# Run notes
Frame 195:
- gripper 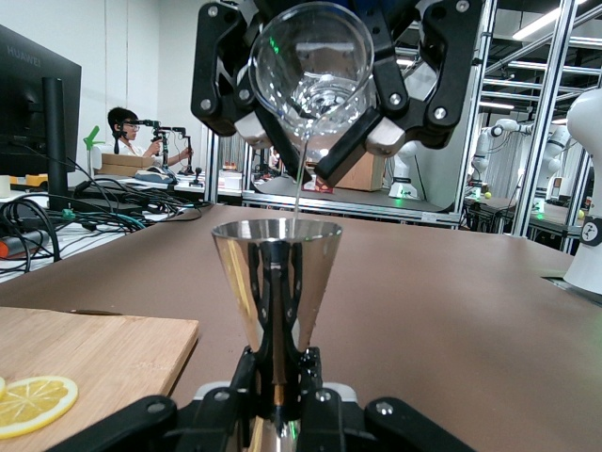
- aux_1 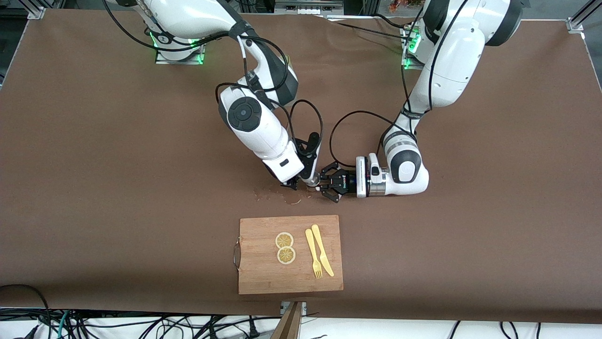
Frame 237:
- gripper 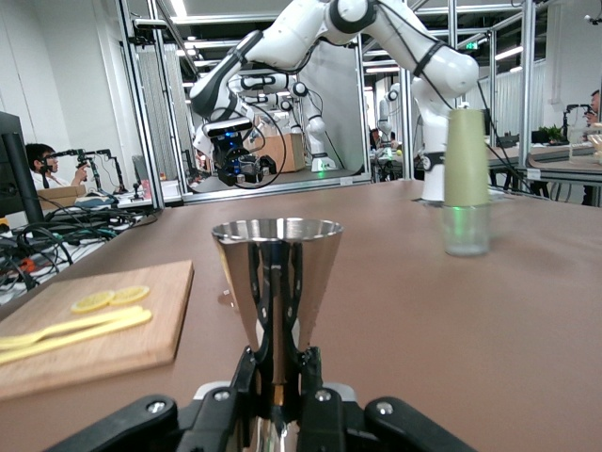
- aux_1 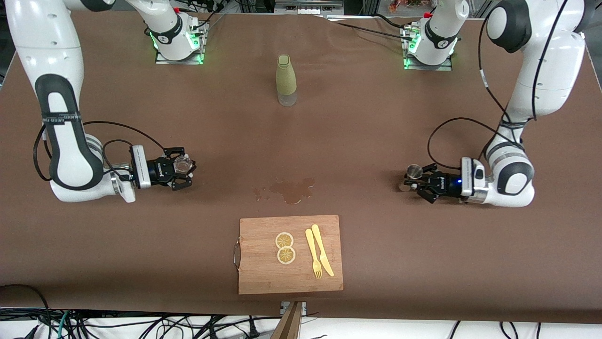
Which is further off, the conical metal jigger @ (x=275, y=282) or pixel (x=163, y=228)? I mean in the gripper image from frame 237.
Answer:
Pixel (x=163, y=228) is deeper.
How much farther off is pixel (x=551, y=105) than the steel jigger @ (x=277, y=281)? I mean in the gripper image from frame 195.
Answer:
It's 115.6 centimeters deeper.
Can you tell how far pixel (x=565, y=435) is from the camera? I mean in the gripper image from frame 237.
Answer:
Around 23.6 centimeters.
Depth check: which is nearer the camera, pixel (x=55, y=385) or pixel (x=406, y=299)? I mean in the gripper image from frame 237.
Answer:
Pixel (x=55, y=385) is nearer.
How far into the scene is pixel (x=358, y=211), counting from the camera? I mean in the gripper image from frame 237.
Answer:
That's 111.2 centimeters.
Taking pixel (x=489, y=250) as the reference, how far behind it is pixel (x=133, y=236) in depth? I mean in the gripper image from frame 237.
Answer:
Pixel (x=133, y=236) is farther by 48.0 centimeters.
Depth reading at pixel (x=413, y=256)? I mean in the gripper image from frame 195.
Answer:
That's 89.5 centimeters.
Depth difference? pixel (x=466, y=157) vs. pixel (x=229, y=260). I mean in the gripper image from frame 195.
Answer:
by 181.1 centimeters
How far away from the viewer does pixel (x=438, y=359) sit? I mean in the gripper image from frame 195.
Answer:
40.0 centimeters.
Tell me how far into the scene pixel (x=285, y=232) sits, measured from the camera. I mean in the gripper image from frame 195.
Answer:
Estimated at 15.1 centimeters.
